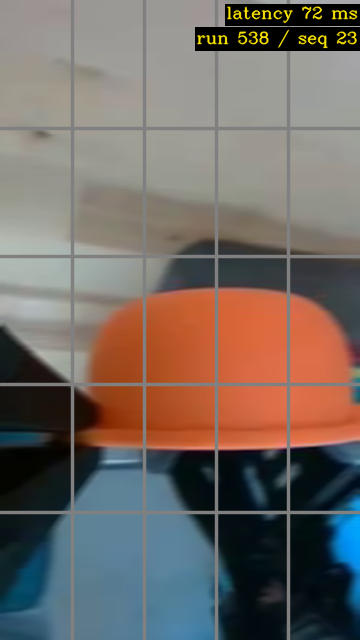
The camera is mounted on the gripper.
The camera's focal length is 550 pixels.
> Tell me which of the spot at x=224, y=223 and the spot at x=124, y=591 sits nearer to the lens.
the spot at x=224, y=223
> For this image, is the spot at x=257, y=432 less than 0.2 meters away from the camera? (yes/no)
yes
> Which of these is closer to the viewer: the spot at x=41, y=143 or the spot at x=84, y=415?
the spot at x=84, y=415
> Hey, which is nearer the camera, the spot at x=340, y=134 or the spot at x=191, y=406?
the spot at x=191, y=406
